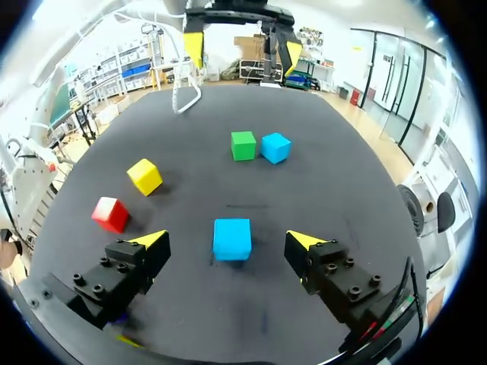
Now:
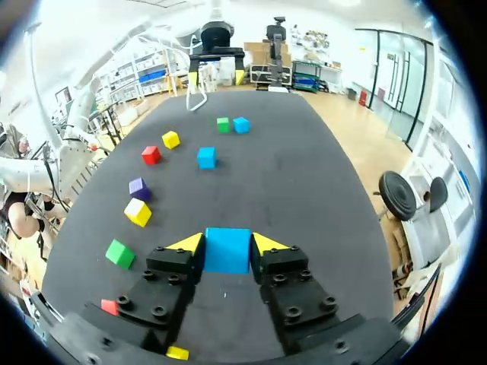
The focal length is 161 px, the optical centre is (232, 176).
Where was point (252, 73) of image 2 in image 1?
[241, 68]
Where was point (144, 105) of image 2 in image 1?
[126, 101]
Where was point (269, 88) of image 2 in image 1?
[261, 84]
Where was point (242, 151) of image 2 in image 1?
[290, 209]
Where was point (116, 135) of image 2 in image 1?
[92, 138]
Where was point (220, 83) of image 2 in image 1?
[207, 78]
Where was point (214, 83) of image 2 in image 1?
[201, 78]
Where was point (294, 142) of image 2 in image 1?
[353, 181]
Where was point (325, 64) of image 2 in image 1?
[317, 61]
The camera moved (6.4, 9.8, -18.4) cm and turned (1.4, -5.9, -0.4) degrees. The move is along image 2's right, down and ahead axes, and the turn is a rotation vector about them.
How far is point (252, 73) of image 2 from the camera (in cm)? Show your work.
Match in image 1: (241, 68)
Lens distortion: too large to triangulate
Estimated depth ~ 319.6 cm
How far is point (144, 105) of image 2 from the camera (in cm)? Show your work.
Match in image 1: (126, 101)
Lens distortion: too large to triangulate
Estimated depth ~ 288.6 cm
